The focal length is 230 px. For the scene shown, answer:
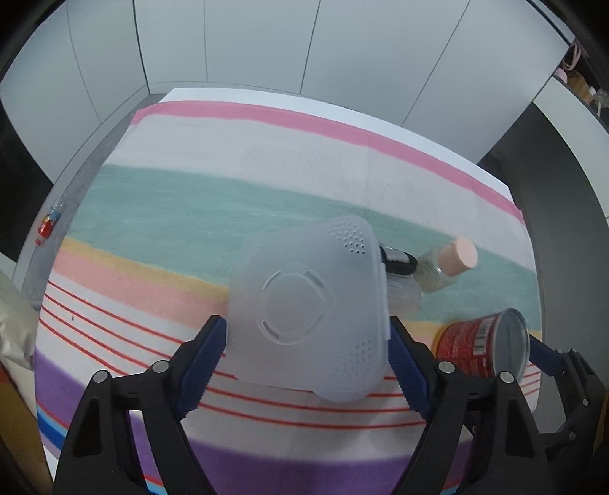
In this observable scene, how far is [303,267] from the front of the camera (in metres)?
0.110

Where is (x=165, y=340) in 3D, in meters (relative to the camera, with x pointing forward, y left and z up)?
(0.123, 0.087, -0.053)

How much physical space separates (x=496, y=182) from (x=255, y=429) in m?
0.422

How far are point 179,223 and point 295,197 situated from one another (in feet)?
0.299

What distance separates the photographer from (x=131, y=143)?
176 millimetres

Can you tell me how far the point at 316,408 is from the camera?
0.123 m

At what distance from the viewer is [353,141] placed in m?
0.215

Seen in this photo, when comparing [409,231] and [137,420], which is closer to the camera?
[137,420]

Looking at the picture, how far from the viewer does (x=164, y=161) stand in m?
0.172

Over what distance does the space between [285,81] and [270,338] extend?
1.046m

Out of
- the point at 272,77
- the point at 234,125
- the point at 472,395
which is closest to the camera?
the point at 472,395

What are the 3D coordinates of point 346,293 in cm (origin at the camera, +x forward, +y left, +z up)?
(10.0, -1.9, -1.6)

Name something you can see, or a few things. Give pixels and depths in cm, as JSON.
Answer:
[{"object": "translucent case", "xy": [312, 316], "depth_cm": 10.2}]

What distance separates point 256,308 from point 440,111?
1054mm

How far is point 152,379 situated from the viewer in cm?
6.0

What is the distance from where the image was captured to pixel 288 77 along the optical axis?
771 mm

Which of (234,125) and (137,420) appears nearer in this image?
(137,420)

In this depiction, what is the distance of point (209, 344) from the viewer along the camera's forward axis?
0.091 metres
